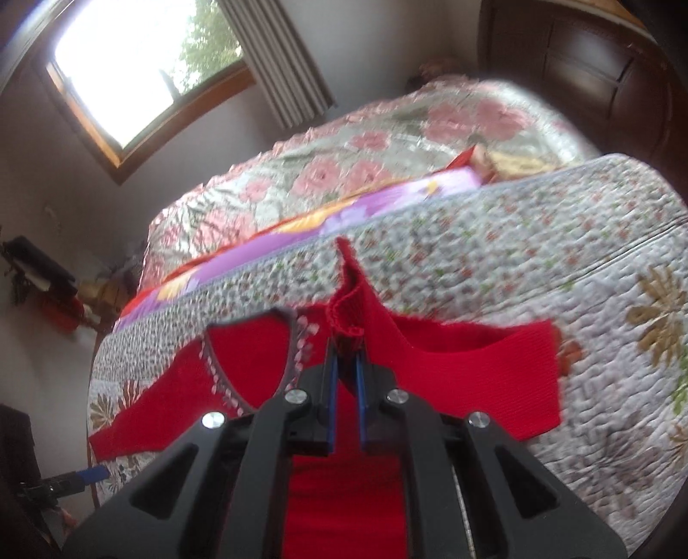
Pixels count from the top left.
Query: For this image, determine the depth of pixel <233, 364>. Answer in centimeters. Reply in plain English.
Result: Pixel <233, 364> sits 35.6cm from the camera.
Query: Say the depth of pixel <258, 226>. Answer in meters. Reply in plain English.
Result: Relative to the camera, pixel <258, 226> sits at a depth of 0.926m.
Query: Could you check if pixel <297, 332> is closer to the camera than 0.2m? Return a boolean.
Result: False
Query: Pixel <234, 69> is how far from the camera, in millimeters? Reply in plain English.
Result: The estimated depth of pixel <234, 69> from the camera is 1196mm.
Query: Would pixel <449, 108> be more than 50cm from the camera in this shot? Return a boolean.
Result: True
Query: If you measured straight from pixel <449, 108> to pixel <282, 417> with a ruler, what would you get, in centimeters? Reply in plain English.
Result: The real-world distance between pixel <449, 108> and pixel <282, 417> is approximately 106.0cm.
